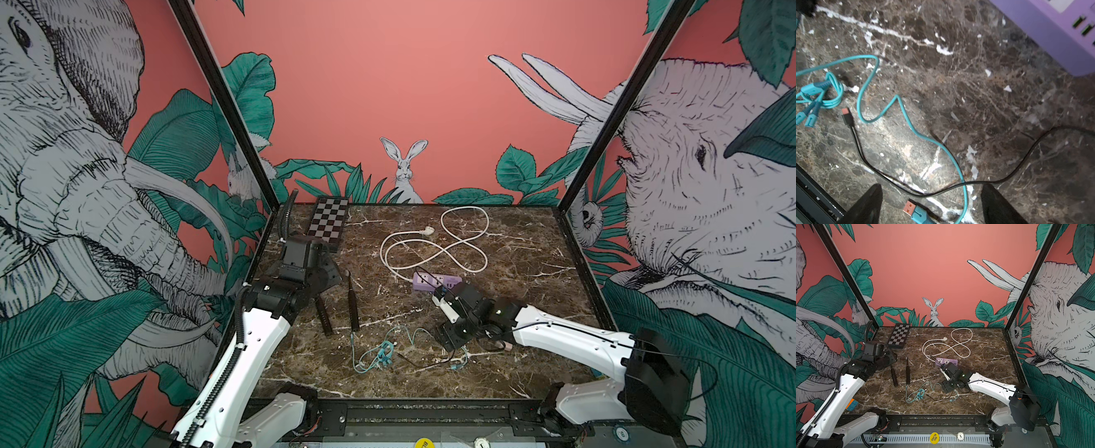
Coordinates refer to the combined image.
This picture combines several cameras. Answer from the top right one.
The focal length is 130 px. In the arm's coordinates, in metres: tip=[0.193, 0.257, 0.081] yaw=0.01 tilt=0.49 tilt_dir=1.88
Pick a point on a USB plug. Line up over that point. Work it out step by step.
USB plug: pixel (917, 214)
Spot straight below the gripper: (940, 157)
Gap right in the picture ≈ -0.028 m
Gap up in the picture ≈ -0.066 m
Picture right, in the arm's axes = (cos(yaw), sin(yaw)) = (cos(0.01), sin(0.01)) = (1.000, 0.010)
Picture up, in the arm's axes = (-sin(yaw), cos(yaw)) = (-0.010, 1.000)
Move = gap right × picture right + gap up × picture up = -0.028 × (1.000, 0.010) + (-0.066) × (-0.010, 1.000) = (-0.027, -0.066) m
Goal = tip + move = (0.193, 0.257) + (-0.027, -0.066) = (0.166, 0.191) m
Distance to move = √((-0.027)² + (-0.066)²) = 0.071 m
Lined up before moving (within 0.02 m)? 0.071 ≥ 0.02, so no
